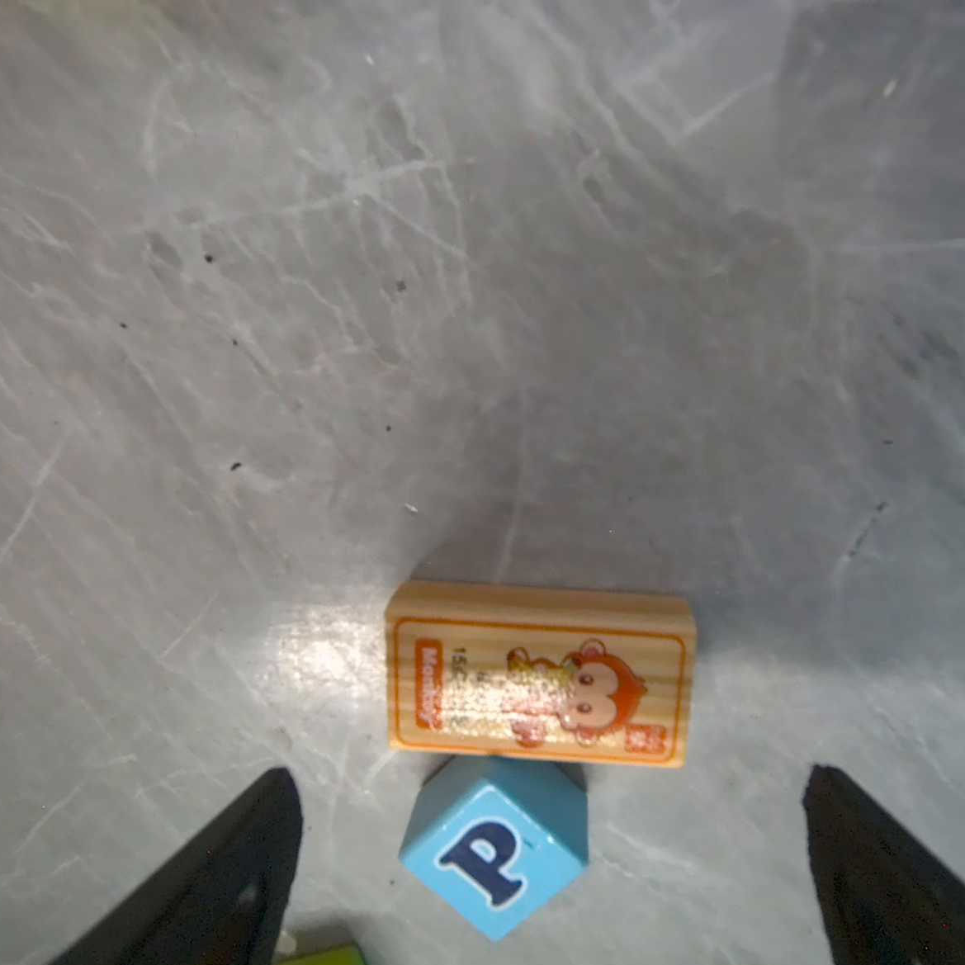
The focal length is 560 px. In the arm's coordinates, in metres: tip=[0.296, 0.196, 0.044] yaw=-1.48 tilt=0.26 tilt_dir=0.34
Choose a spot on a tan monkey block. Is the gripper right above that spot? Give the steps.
Tan monkey block: pixel (539, 678)
Going straight down, the gripper lands at: (552, 732)
Error right in the image ~ -0.002 m
Error up in the image ~ 0.011 m
Image right, in the arm's axes = (cos(yaw), sin(yaw)) = (cos(-1.48), sin(-1.48)) = (0.091, -0.996)
Image up, in the arm's axes = (-sin(yaw), cos(yaw)) = (0.996, 0.091)
Move = error right * image right + error up * image up = -0.002 * (0.091, -0.996) + 0.011 * (0.996, 0.091) = (0.011, 0.003) m
Target = tip + move = (0.296, 0.196) + (0.011, 0.003) = (0.307, 0.199) m
Length of the move = sqrt(0.011**2 + 0.003**2) = 0.011 m
Lined up (within 0.02 m)? 0.011 < 0.02, so yes
